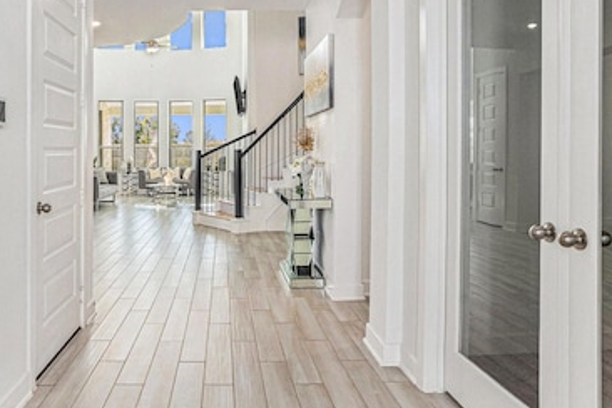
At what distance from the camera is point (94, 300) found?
14.2ft

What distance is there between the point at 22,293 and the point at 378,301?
1.92 metres

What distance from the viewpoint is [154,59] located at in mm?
15284

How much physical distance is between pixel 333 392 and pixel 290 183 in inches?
149

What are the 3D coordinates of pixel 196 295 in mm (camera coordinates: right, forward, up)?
(-891, 4615, -730)

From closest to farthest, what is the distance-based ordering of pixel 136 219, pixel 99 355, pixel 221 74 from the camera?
pixel 99 355 < pixel 136 219 < pixel 221 74

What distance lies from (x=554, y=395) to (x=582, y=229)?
550mm

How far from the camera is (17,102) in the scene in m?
2.40

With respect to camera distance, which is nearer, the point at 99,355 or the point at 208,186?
the point at 99,355

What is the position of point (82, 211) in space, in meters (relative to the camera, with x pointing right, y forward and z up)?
(-1.44, 3.58, -0.05)

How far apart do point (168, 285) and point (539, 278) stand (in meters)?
3.48

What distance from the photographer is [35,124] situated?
263 cm

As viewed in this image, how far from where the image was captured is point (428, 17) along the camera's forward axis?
277cm

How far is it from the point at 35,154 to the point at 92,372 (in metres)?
1.16

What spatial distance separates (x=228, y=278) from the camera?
527cm

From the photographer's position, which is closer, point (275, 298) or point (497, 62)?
point (497, 62)

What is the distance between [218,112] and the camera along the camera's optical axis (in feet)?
50.9

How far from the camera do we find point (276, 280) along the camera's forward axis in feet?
17.2

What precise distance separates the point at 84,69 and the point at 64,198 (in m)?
0.96

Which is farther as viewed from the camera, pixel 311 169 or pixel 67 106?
pixel 311 169

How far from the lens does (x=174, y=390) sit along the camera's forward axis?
2759 millimetres

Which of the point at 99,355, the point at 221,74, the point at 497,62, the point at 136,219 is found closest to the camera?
the point at 497,62

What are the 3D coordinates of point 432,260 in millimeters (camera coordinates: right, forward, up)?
(576, 2823, -257)
